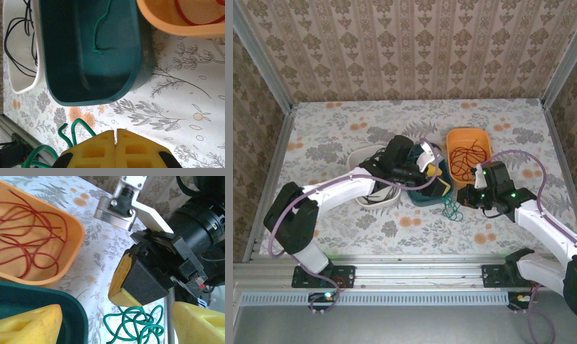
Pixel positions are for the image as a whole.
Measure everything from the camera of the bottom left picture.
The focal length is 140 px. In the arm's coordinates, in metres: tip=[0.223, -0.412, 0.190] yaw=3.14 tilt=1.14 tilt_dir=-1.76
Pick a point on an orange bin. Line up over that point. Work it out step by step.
Orange bin: at (75, 235)
Where the gripper would land: (84, 334)
Error right in the picture ≈ -0.037 m
Error up in the picture ≈ 0.185 m
Picture right, in the arm's axes = (cos(yaw), sin(yaw)) = (cos(3.14), sin(3.14)) = (-1.000, 0.002)
Picture up, in the arm's axes = (-sin(yaw), cos(yaw)) = (-0.002, -1.000)
Move = error right × picture right + error up × picture up = -0.037 × (-1.000, 0.002) + 0.185 × (-0.002, -1.000) = (0.037, -0.185) m
Target = tip + move = (0.223, -0.412) + (0.037, -0.185) = (0.260, -0.597) m
Distance to move = √(0.037² + (-0.185)²) = 0.189 m
Lined up before moving (within 0.02 m)? 0.189 ≥ 0.02, so no
